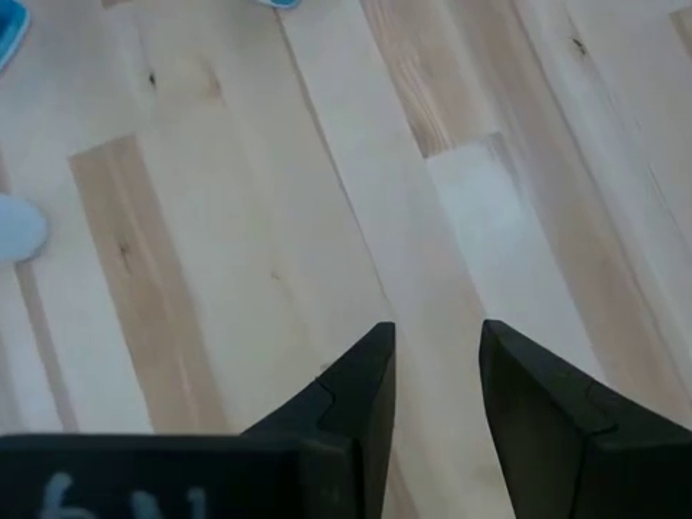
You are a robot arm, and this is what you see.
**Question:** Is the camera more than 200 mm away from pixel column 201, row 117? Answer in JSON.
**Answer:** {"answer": true}

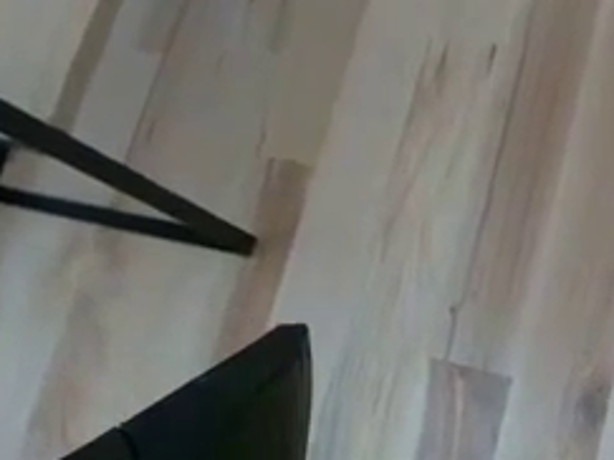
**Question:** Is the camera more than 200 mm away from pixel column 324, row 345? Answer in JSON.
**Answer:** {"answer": true}

